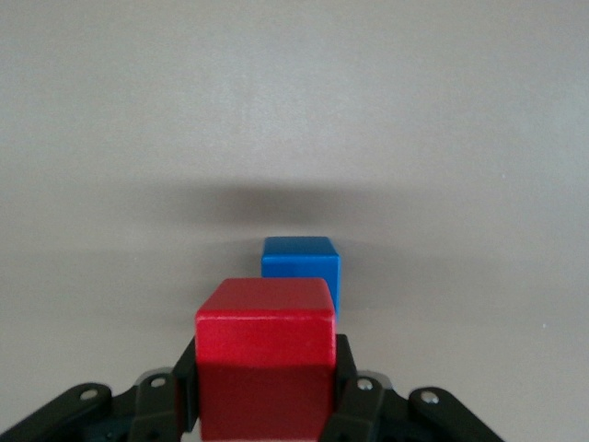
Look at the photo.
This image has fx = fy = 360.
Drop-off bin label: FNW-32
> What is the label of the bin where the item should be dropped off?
The item should go in the bin labelled FNW-32.
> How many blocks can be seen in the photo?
Two blocks
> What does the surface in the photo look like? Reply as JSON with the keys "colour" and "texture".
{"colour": "light grey", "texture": "smooth and plain"}
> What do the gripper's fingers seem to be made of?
They seem to be made of black plastic or metal, with metal screws.
> Along the viewing direction, how far away is pixel <303, 237>, in metres?
0.266
